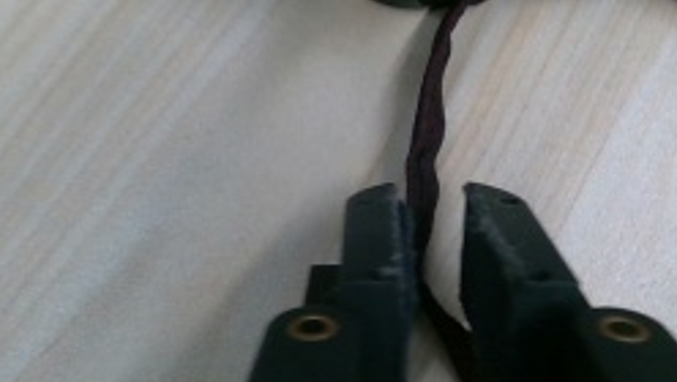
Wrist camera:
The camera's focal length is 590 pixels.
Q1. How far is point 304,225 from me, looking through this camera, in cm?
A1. 11.7 cm

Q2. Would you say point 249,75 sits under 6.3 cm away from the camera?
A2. no

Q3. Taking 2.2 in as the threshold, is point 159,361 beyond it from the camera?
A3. yes

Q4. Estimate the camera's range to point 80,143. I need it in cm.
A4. 12.0 cm

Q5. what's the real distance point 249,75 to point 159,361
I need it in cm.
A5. 5.8 cm

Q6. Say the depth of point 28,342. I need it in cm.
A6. 11.3 cm

